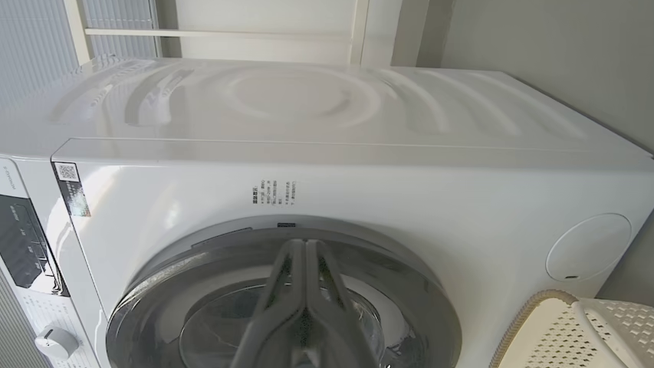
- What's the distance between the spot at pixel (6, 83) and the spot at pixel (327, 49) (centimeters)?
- 90.0 cm
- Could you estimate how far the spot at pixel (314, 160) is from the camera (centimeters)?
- 36.6 cm
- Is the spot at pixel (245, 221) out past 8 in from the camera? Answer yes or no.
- Yes
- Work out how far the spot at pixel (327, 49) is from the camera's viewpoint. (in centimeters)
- 104.5 cm
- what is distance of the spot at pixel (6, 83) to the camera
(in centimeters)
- 95.4 cm
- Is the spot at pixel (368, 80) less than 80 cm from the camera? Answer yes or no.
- Yes
